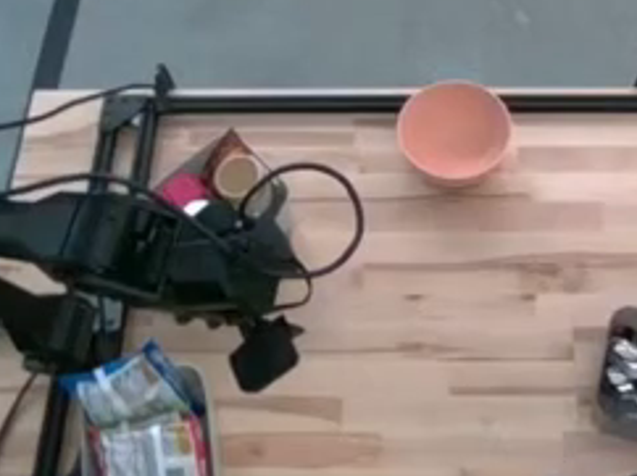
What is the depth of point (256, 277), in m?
0.670
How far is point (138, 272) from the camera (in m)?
0.685
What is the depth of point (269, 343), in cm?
75.4
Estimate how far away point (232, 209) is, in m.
0.829
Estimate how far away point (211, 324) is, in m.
0.780
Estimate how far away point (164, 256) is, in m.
0.662
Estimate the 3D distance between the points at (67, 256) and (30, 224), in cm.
4.5
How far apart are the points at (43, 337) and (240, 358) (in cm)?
26.7
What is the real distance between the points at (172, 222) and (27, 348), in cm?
33.3
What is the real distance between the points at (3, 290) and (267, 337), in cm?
30.0
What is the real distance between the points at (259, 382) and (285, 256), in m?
0.117
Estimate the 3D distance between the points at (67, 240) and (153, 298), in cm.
7.7
